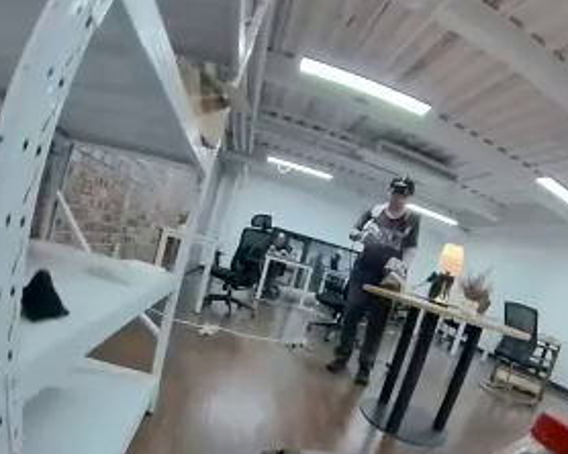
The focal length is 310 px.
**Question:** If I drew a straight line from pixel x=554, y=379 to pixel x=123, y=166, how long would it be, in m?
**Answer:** 5.60

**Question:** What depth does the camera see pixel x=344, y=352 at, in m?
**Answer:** 2.29

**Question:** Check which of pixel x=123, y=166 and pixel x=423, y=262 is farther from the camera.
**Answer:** pixel x=423, y=262

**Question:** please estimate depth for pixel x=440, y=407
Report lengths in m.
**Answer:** 1.56

